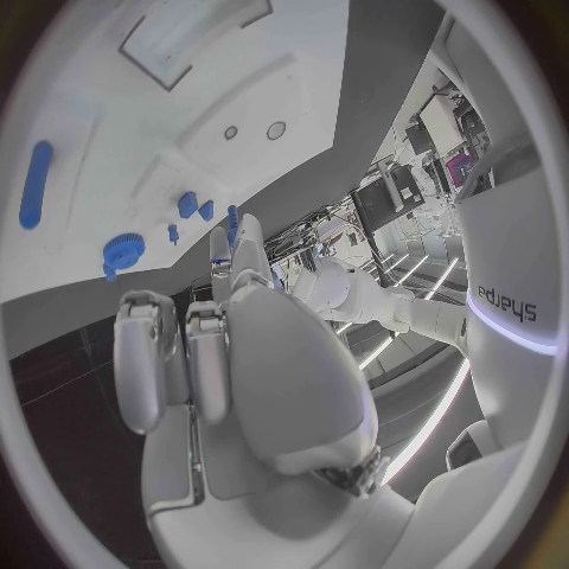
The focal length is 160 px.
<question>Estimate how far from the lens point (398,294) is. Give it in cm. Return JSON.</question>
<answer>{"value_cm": 40.5}</answer>
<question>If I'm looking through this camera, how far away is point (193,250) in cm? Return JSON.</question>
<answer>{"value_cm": 35.1}</answer>
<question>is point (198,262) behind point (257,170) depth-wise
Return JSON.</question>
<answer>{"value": true}</answer>
